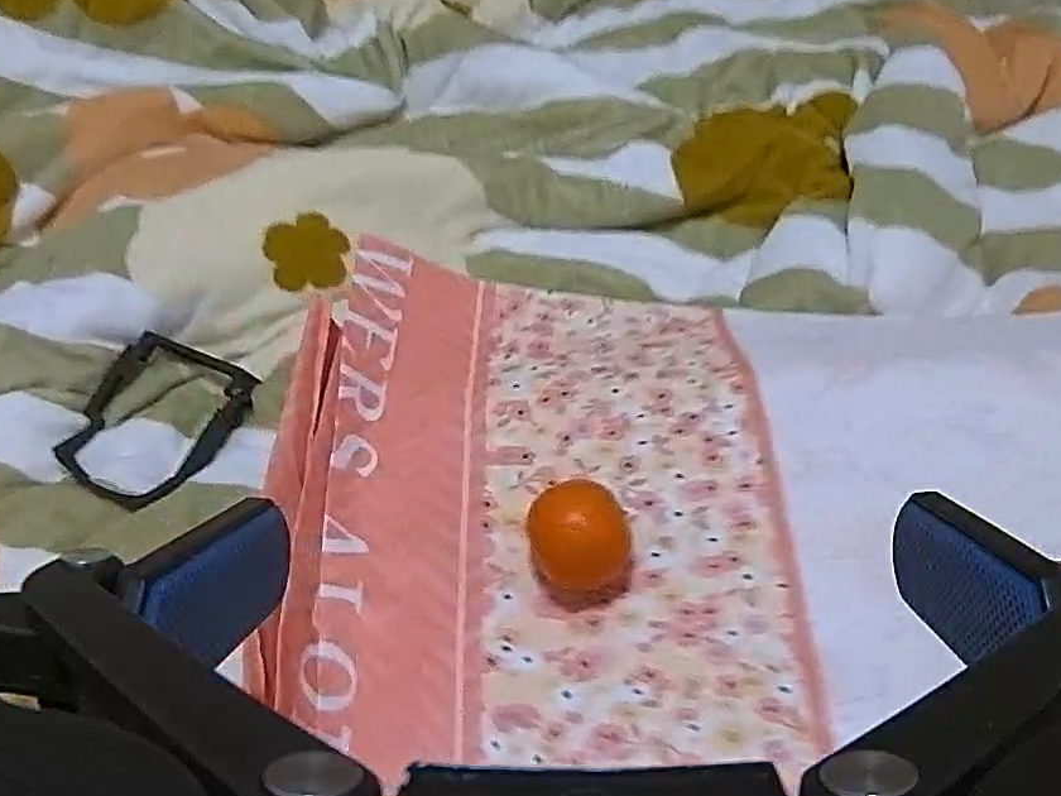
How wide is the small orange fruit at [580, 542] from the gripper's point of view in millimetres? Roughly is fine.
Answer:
roughly 33 mm
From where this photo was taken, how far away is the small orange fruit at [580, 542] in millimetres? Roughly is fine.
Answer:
roughly 294 mm
